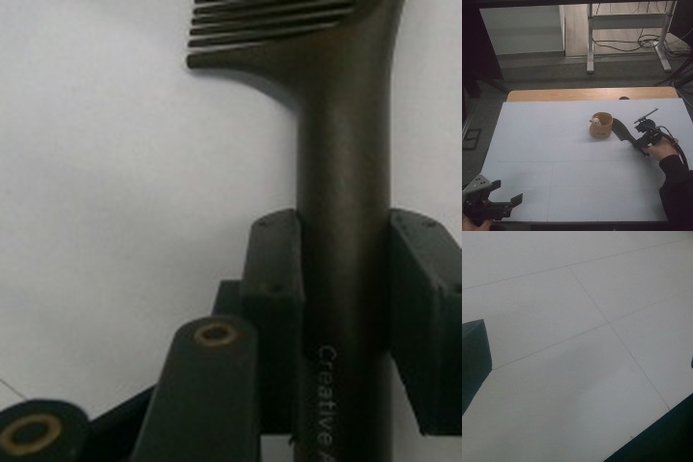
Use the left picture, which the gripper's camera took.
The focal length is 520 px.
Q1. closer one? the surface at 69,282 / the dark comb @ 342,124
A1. That would be the dark comb @ 342,124.

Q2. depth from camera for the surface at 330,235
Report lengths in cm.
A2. Roughly 8.4 cm.

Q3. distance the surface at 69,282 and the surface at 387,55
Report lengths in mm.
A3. It's about 84 mm.

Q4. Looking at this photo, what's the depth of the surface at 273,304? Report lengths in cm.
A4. Roughly 6.9 cm.

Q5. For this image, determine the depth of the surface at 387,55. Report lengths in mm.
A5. The camera is 89 mm from the surface at 387,55.

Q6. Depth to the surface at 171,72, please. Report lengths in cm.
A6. Roughly 12.1 cm.

